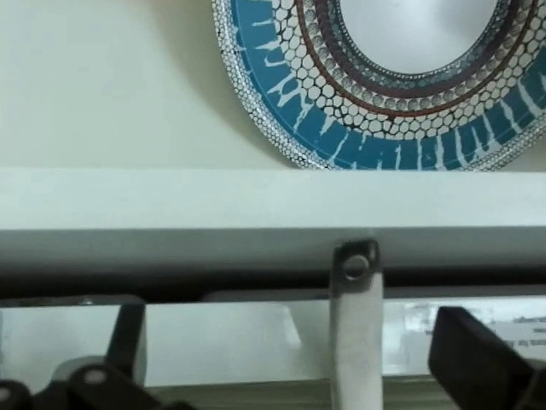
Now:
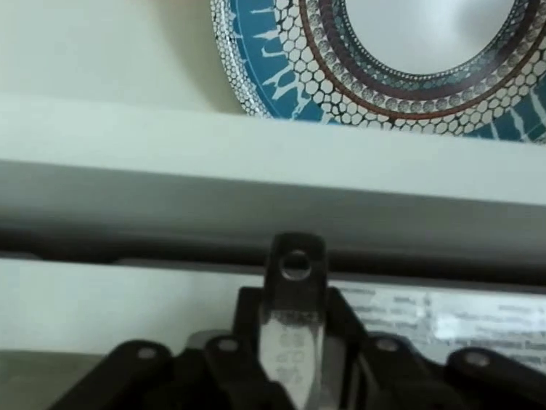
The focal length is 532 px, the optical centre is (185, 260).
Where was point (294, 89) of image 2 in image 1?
[297, 95]
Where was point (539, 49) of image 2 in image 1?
[523, 43]
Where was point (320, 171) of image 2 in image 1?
[406, 215]
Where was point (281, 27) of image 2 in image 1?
[282, 38]
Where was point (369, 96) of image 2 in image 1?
[369, 97]
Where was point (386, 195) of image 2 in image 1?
[460, 229]
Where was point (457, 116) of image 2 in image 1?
[451, 111]
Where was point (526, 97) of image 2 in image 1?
[514, 88]
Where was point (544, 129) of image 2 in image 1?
[532, 117]
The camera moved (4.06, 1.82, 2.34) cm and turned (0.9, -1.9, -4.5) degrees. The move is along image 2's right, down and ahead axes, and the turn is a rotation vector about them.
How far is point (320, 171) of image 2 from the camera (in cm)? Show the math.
In image 1: (406, 215)
Lens distortion: small
Corrected for the turn = (406, 215) rotated by (-0.9, 1.9, 4.5) degrees = (429, 241)
Parallax in x = 429 - 320 = 109 px
Pixels from centre = 429 - 185 = 244 px
Depth = (focal length · move right - pixels from centre · move ahead) / parallax = (532 · 4.06 - 244 · 2.34) / 109 = (2159.92 - 570.96) / 109 = 1588.96 / 109 = 14.6 cm
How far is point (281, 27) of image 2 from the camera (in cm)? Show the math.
In image 1: (282, 38)
Lens distortion: small
Corrected for the turn = (282, 38) rotated by (-0.9, 1.9, 4.5) degrees = (317, 55)
Parallax in x = 317 - 281 = 36 px
Pixels from centre = 317 - 185 = 132 px
Depth = (focal length · move right - pixels from centre · move ahead) / parallax = (532 · 4.06 - 132 · 2.34) / 36 = (2159.92 - 308.88) / 36 = 1851.04 / 36 = 51.4 cm
